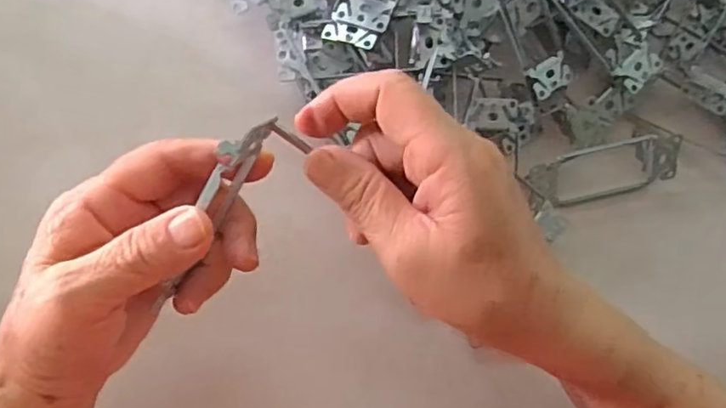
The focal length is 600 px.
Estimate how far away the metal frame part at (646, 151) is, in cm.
40.0
